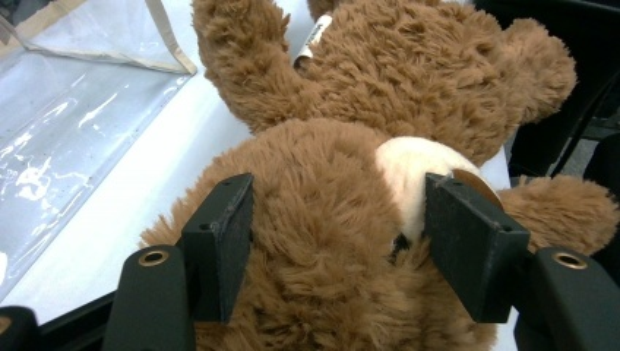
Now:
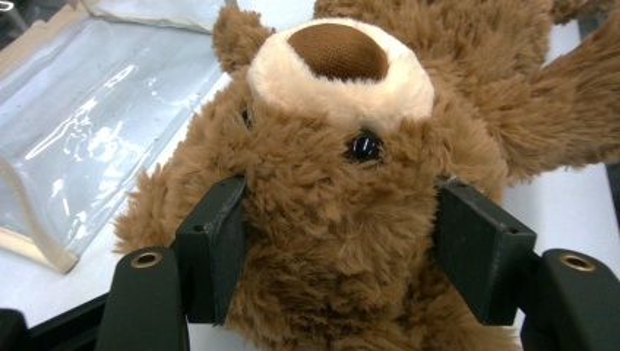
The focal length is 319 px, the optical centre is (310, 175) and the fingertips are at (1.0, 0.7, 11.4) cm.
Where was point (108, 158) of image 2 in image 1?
[37, 198]
